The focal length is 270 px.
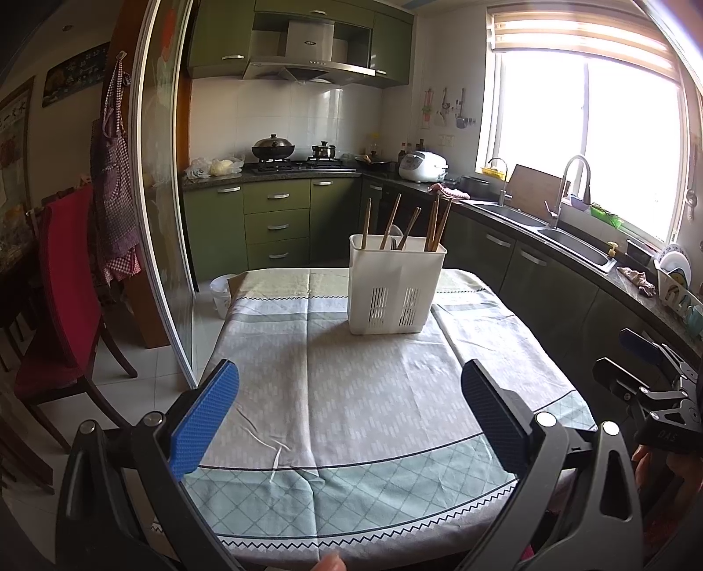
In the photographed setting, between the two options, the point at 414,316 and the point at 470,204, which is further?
the point at 470,204

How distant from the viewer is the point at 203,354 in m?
1.26

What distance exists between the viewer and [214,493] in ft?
0.65

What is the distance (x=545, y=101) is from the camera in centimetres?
103.0

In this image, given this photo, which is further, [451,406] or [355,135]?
[355,135]

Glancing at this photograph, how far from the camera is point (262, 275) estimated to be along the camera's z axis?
60.6cm

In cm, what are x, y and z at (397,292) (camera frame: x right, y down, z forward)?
(7.4, 0.7, 40.9)

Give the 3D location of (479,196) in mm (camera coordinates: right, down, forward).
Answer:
(810, -566, 1477)

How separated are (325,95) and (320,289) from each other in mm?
2129

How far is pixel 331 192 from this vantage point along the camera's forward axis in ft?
6.01

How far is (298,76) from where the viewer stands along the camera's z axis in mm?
1547

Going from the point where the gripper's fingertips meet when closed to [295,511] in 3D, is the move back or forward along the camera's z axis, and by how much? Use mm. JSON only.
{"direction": "forward", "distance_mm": 68}

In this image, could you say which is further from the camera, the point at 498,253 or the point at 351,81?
the point at 351,81

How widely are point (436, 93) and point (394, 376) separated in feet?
7.13

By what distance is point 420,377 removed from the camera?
1.225 ft

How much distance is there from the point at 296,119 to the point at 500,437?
2.40 metres

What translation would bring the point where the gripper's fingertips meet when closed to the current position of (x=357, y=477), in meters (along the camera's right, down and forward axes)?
(0.009, 0.169, 0.109)

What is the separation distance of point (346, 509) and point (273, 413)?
151 millimetres

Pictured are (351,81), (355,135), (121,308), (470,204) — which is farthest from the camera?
(355,135)

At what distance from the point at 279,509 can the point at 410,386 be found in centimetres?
24.0

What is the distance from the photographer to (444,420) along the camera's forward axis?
1.012ft

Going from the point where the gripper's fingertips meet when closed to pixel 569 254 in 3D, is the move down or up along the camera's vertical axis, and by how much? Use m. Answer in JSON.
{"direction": "up", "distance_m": 0.153}

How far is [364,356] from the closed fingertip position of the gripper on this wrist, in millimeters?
288

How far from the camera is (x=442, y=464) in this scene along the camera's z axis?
25.1 cm

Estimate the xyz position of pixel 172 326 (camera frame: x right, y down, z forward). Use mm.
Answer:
(-676, 146, 869)

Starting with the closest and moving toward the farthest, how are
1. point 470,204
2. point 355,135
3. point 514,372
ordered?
point 514,372
point 470,204
point 355,135

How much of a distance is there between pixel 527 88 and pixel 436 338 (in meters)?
1.83
